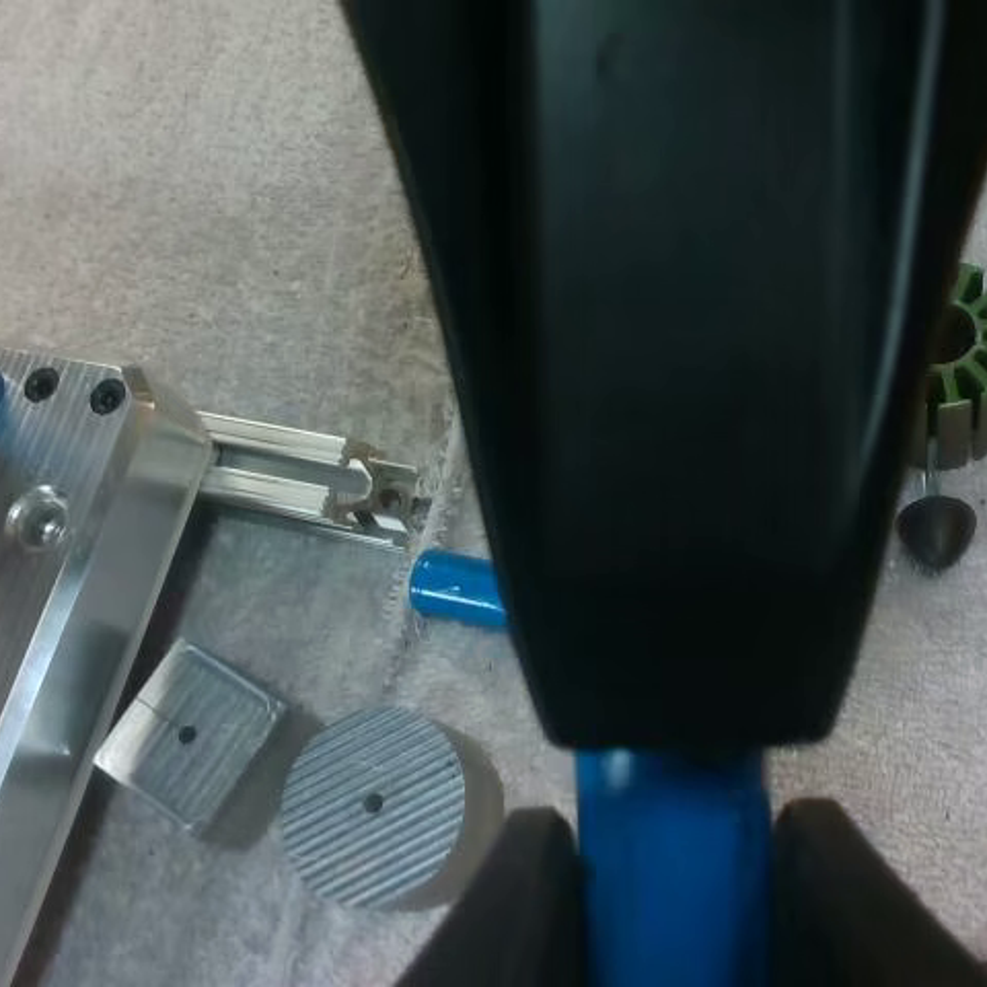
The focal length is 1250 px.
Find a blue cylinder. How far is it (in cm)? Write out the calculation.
Pixel: (669, 821)
Opposite edges: (585, 868), (770, 868)
Apparent size = 770 − 585 = 185 px
Physical size ≈ 1.3 cm
Depth = focal length × physical size ÷ apparent size = 1250 × 1.3 ÷ 185 = 8.8 cm
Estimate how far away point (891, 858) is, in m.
0.306
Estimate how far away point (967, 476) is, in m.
0.333
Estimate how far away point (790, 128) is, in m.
0.062
